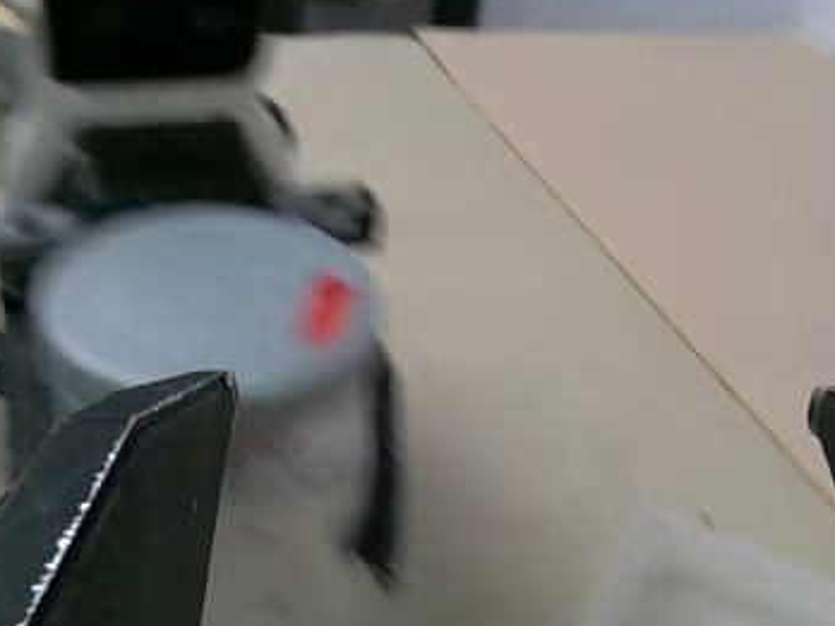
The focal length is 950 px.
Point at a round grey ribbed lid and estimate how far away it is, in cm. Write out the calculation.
Pixel: (164, 291)
Edge pixels: (32, 308), (377, 308)
Size in the image = 377 - 32 = 345 px
Real size ≈ 5.1 cm
Depth = focal length × real size / size in the image = 950 × 5.1 / 345 = 14.0 cm
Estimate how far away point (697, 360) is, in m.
0.462
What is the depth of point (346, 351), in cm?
13.8
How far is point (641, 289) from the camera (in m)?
0.508
